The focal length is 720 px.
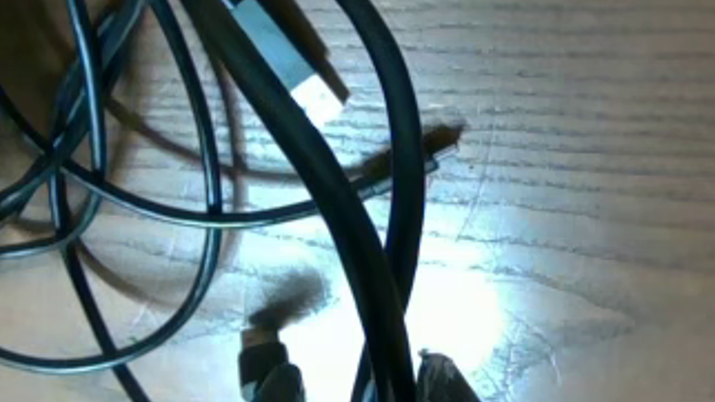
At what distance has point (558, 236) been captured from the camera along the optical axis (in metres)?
0.200

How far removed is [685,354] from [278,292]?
4.72 inches

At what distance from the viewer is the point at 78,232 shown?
22.6cm

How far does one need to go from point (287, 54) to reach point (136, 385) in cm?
13.4

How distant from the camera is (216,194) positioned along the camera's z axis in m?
0.211

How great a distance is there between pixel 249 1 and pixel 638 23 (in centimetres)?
9.8

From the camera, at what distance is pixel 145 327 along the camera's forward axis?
0.242m

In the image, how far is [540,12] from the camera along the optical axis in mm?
178

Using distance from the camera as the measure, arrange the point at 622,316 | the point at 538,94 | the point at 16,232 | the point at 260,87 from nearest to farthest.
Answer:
the point at 260,87 < the point at 538,94 < the point at 622,316 < the point at 16,232

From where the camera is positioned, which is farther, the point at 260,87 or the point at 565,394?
the point at 565,394

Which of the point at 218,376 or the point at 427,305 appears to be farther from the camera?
the point at 218,376

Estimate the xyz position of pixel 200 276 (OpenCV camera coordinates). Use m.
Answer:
(-0.048, 0.023, 0.222)

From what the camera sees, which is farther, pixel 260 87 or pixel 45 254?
pixel 45 254

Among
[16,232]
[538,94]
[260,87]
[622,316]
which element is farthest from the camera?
[16,232]

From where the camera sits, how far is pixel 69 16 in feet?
0.625

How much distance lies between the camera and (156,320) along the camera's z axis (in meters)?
0.240

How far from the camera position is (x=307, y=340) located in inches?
9.09

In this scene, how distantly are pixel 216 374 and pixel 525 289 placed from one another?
0.107 metres

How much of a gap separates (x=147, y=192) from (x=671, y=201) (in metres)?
0.150

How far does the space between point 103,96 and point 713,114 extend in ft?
0.535

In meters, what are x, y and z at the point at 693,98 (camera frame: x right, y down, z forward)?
(0.084, -0.026, 0.179)

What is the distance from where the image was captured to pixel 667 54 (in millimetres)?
176

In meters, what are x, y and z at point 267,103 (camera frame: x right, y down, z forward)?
(-0.012, -0.014, 0.099)
